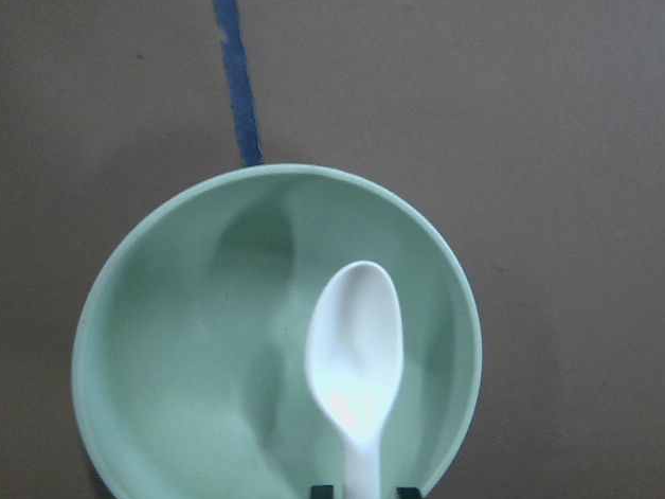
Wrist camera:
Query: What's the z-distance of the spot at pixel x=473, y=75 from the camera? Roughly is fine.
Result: about 227 mm
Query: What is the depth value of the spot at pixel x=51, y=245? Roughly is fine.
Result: about 200 mm
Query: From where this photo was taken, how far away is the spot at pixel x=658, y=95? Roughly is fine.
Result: about 245 mm
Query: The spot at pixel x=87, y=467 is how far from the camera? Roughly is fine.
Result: about 207 mm
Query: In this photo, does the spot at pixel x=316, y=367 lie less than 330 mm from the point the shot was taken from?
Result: yes
